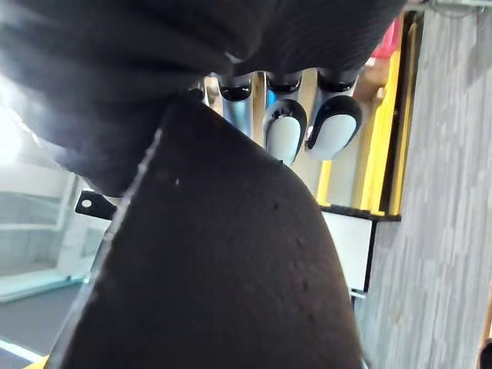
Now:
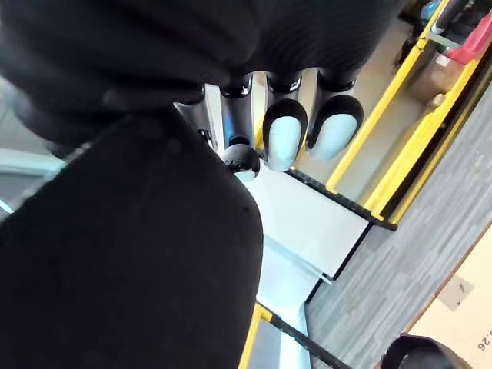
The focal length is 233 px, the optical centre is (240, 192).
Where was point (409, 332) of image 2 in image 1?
[489, 334]
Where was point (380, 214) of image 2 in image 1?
[379, 209]
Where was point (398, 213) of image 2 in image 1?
[395, 202]
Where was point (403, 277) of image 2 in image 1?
[433, 264]
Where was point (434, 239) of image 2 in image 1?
[442, 215]
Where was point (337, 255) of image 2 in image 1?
[357, 265]
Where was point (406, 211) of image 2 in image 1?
[401, 198]
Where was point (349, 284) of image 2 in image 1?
[383, 292]
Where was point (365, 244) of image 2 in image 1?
[378, 244]
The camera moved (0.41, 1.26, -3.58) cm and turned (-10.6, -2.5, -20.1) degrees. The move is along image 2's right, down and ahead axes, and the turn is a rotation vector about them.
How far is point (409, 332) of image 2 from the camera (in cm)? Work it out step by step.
Match in image 1: (489, 334)
Lens distortion: too large to triangulate
Depth by eye ≈ 32.3 cm
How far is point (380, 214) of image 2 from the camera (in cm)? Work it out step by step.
Match in image 1: (379, 209)
Lens distortion: small
Without the rotation = (379, 209) rotated by (10.6, 2.5, 20.1) degrees = (384, 216)
Shift in x = 384 - 380 = 4 px, too small to triangulate
Depth by eye ≈ 181.9 cm
